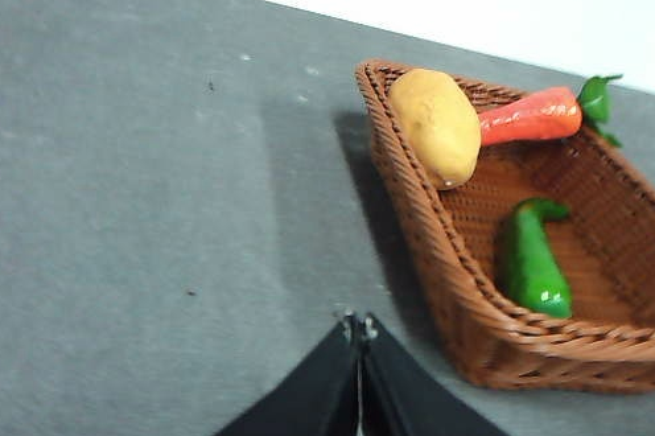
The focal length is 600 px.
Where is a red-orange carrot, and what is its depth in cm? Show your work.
Pixel: (531, 118)
Endpoints: (528, 95), (532, 140)
Size in pixels = √((532 − 528)² + (140 − 95)²) = 45 px
Actual size ≈ 3.5 cm
Distance from the camera = focal length × actual size ÷ size in pixels = 600 × 3.5 ÷ 45 = 46.7 cm
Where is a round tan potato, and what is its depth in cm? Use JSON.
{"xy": [436, 126], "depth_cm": 38.7}
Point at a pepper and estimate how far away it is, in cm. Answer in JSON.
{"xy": [534, 260], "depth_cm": 32.8}
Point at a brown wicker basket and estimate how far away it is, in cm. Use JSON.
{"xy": [454, 291], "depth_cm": 25.5}
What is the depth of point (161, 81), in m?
0.46
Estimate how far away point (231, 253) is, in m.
0.32
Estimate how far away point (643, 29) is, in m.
0.83
